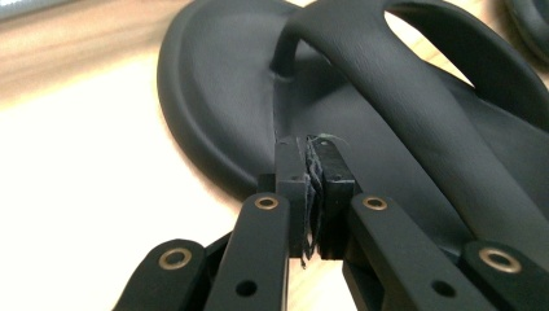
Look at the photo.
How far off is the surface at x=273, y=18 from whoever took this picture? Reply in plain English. I'd estimate 153 mm.
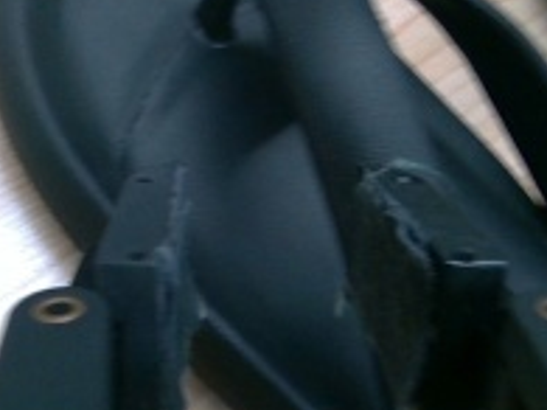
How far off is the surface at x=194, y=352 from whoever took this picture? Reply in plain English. I'd estimate 142 mm.
